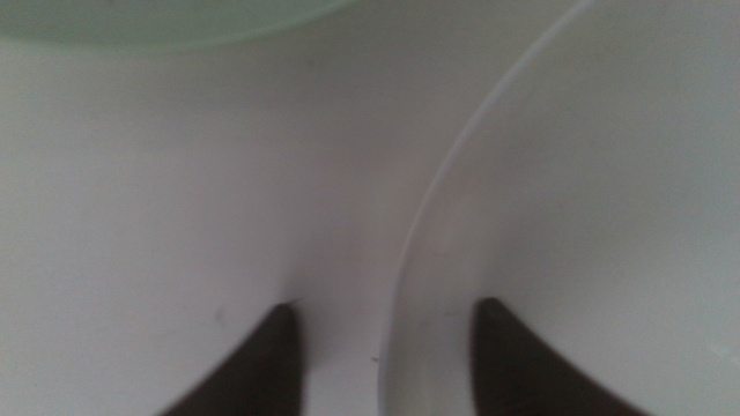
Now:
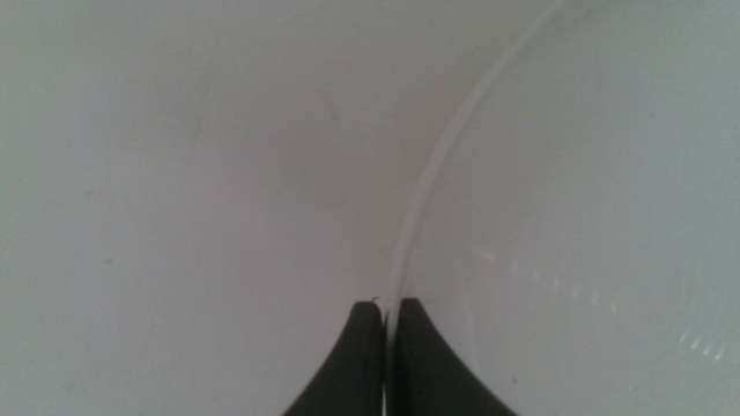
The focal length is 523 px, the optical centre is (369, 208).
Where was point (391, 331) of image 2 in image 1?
on the gripper
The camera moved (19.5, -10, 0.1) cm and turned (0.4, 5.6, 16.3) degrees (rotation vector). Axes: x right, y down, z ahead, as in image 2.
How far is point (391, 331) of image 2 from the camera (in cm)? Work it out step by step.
In image 1: it moves with the camera, so can't triangulate
Estimated depth ~ 11.2 cm
